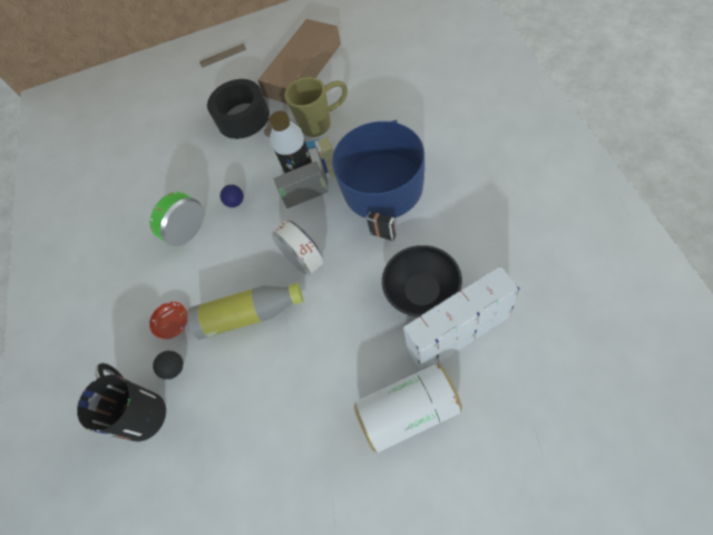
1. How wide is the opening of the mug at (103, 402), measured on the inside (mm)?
68
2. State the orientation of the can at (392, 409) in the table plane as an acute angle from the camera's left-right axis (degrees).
23
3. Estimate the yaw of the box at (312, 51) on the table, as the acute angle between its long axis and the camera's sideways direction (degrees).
61
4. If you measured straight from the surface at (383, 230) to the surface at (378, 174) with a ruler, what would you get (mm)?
128
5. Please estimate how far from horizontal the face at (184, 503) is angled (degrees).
0
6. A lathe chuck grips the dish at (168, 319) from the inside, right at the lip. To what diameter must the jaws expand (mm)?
57
